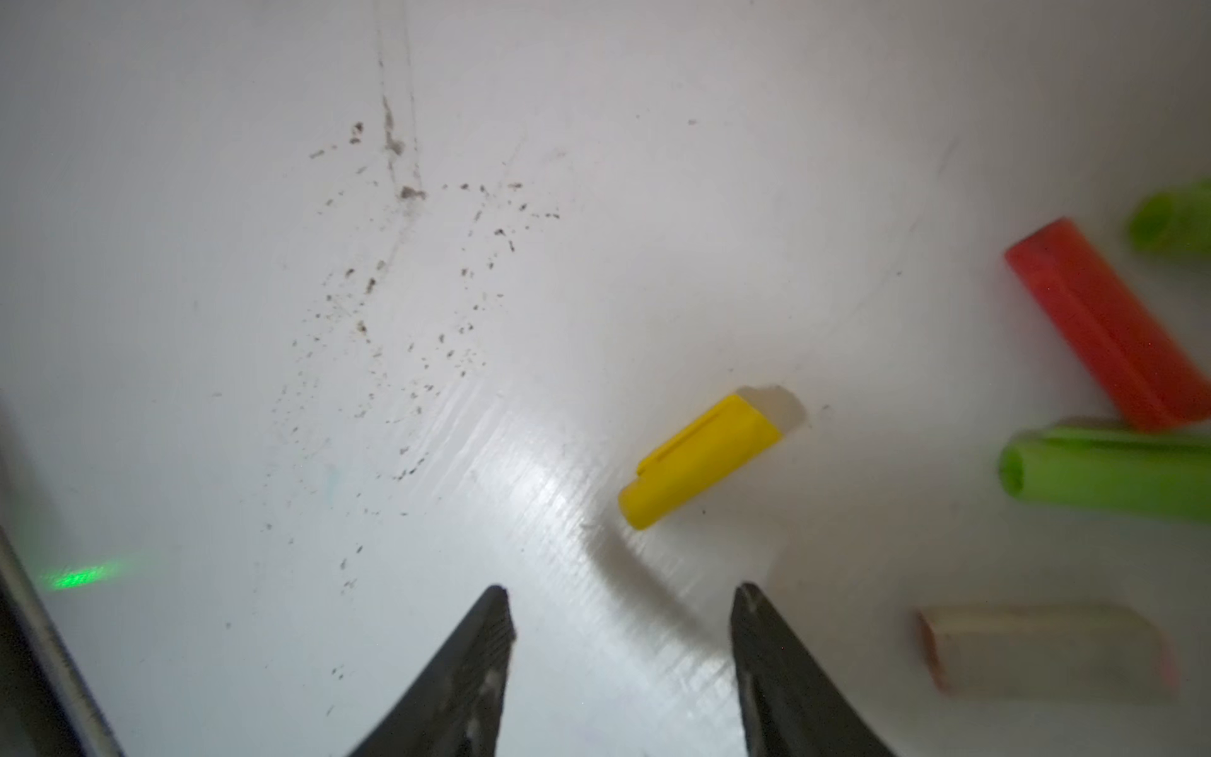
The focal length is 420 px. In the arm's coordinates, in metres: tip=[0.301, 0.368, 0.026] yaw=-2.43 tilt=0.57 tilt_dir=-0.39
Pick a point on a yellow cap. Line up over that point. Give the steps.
Yellow cap: at (729, 434)
Where the gripper would land: (633, 580)
Offset right in the picture: about 0.024 m
Offset up in the picture: about 0.037 m
Picture right, in the arm's axes = (cos(yaw), sin(yaw)) = (cos(-2.43), sin(-2.43)) = (-0.757, -0.653)
Picture up, in the arm's axes = (-sin(yaw), cos(yaw)) = (0.653, -0.757)
Move = offset right * picture right + offset up * picture up = 0.024 * (-0.757, -0.653) + 0.037 * (0.653, -0.757) = (0.006, -0.044) m
Target = tip + move = (0.301, 0.368) + (0.006, -0.044) = (0.307, 0.324) m
Length of the move = sqrt(0.006^2 + (-0.044)^2) = 0.044 m
Lined up to begin with (within 0.02 m)? 0.044 >= 0.02, so no
